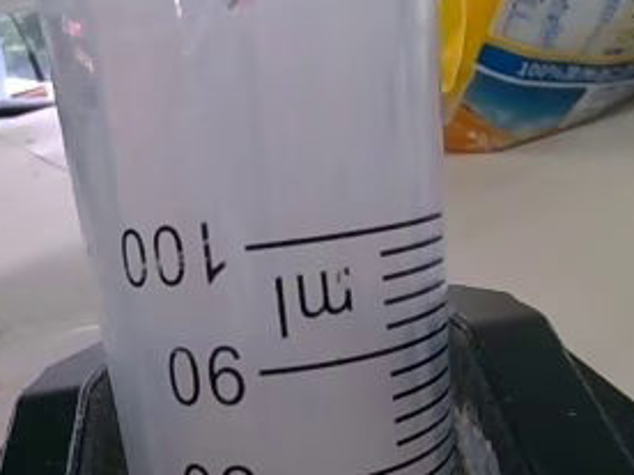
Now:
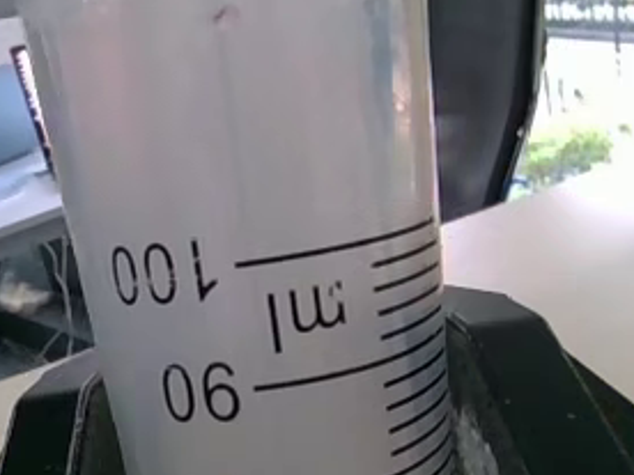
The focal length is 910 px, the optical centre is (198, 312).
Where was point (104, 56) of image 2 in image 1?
moved
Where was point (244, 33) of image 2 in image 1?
moved
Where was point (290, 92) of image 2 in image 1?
moved
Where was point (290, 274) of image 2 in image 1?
moved
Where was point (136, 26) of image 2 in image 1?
moved
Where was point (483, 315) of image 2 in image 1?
on the gripper
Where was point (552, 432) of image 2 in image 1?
on the gripper
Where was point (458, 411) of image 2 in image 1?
on the gripper
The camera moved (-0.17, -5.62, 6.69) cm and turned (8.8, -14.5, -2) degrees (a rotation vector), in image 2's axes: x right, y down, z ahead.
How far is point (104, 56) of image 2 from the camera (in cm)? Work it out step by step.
In image 1: it moved, so can't triangulate
Depth by eye ≈ 7.1 cm
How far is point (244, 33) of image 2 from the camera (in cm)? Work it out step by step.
In image 1: it moved, so can't triangulate
Depth by eye ≈ 6.7 cm
